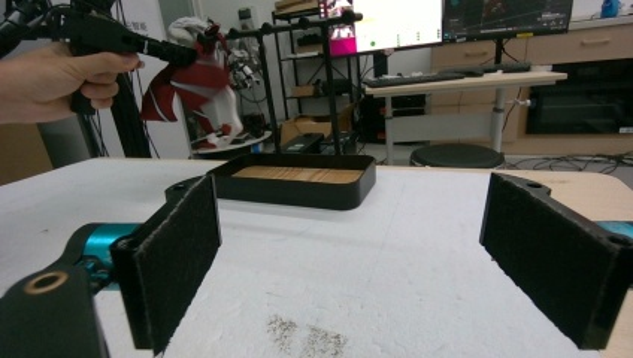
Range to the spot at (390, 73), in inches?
116.0in
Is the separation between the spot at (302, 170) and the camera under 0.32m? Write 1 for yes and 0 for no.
0
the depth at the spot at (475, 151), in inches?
46.0in
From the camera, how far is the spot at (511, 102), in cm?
216.6cm
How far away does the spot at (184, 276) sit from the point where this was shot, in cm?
7.8cm
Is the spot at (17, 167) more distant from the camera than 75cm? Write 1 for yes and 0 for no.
1
